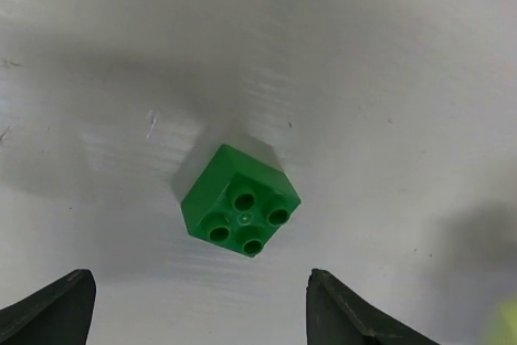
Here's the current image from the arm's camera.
Estimate the dark green lego at (242,199)'s real width, not how big it looks in the image. [centimeters] Tell me briefly.
3.5 cm
Could you estimate how far the dark green lego at (242,199) is from the camera? [centimeters] Tell me briefly.
About 15.4 cm.
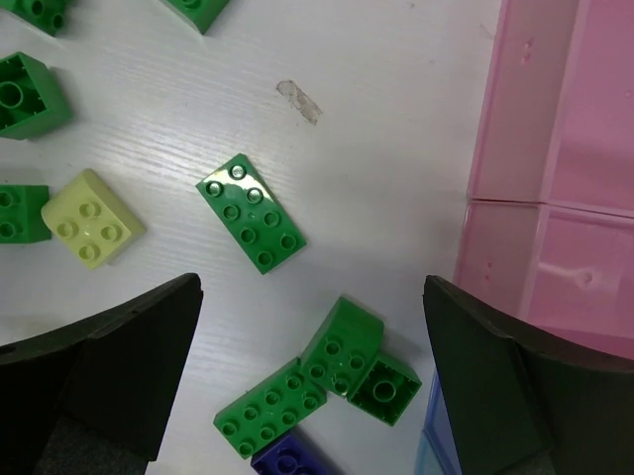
Estimate the lime brick at (84,215)'s real width, not how big it looks in the image. [centimeters] Tell me briefly.
4.4 cm
Could you estimate how far the lime brick at (84,215) is from the camera? [centimeters] Tell me briefly.
About 20.3 cm.
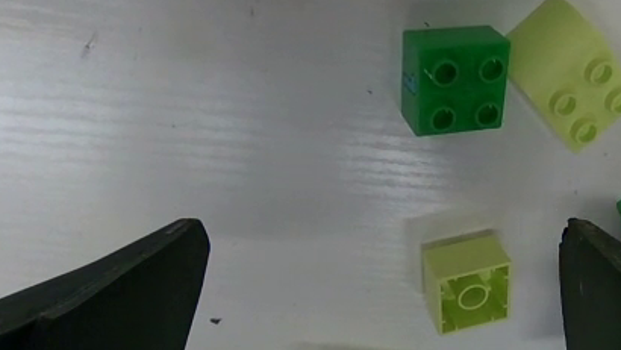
Could you estimate how far the lime brick at (565,70) is from the camera? [centimeters] Tell me briefly.
About 20.4 cm.
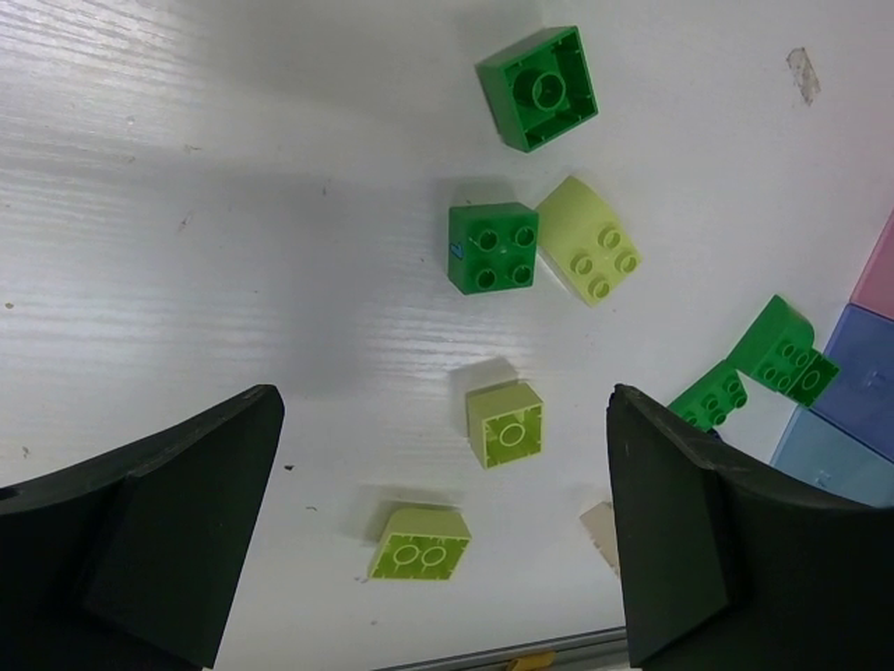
Could you estimate how far the lime brick at (584,241) is from the camera? [centimeters] Tell me briefly.
About 23.0 cm.
